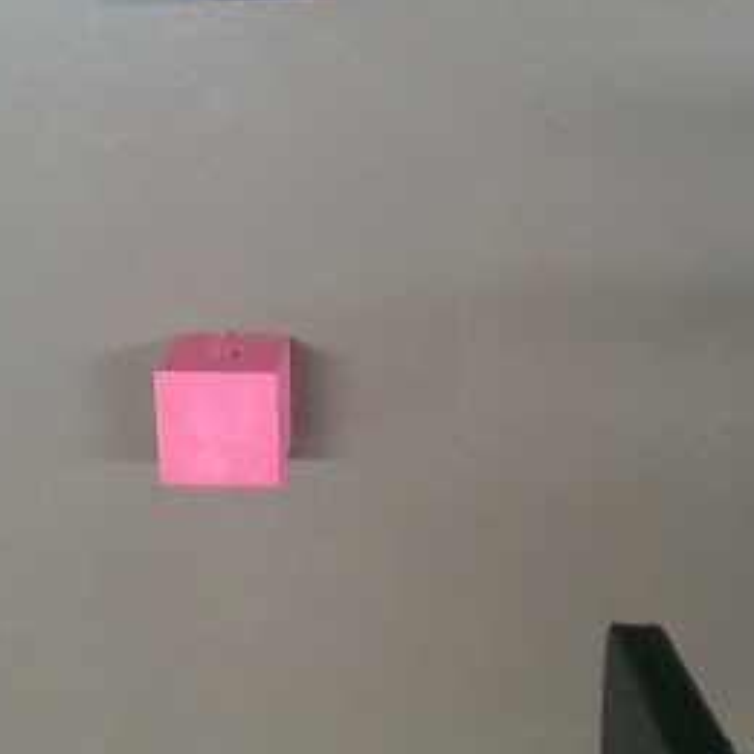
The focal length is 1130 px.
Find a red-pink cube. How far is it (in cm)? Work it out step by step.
Pixel: (224, 387)
Endpoints: (221, 334), (221, 485)
Size in pixels = 485 - 334 = 151 px
Physical size ≈ 7.7 cm
Distance from the camera = focal length · physical size / size in pixels = 1130 · 7.7 / 151 = 57.6 cm
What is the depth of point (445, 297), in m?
0.58
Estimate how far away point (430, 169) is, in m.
0.57
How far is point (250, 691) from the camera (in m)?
0.64
